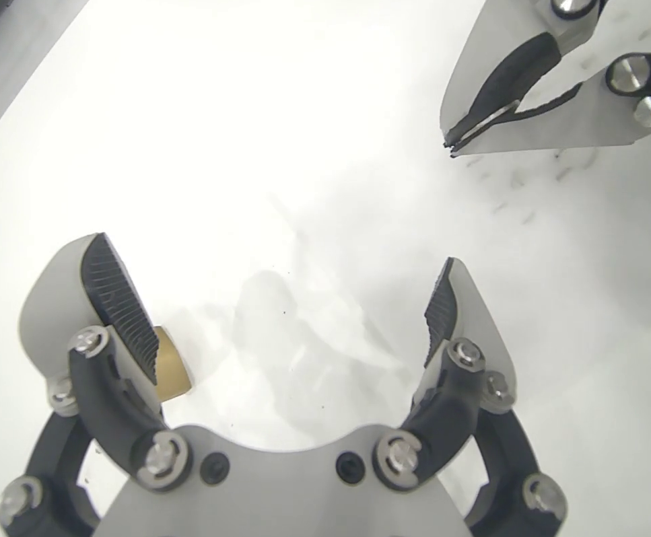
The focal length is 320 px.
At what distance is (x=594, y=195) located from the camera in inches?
5.72

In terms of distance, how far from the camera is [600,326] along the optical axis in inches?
5.62

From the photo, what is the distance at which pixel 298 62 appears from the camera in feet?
0.627

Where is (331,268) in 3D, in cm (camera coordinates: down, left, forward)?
(0.0, -0.3, 17.6)

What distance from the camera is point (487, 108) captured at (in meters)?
0.093

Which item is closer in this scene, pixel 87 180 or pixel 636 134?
pixel 636 134

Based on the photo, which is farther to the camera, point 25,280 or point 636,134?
point 25,280

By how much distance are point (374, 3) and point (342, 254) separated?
152 mm

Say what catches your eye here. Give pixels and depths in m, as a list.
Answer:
- padlock (172, 363): 0.187 m

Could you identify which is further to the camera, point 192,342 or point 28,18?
point 28,18

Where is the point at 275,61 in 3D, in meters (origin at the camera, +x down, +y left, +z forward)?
(-0.134, 0.032, 0.196)

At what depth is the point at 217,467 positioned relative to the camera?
0.062 m

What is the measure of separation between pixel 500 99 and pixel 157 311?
0.212 metres

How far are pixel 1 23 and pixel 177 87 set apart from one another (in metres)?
3.028

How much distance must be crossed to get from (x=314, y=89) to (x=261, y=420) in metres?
0.195

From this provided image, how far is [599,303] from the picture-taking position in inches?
5.64

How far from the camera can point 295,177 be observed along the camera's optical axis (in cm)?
18.5

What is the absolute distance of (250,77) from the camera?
0.201 metres
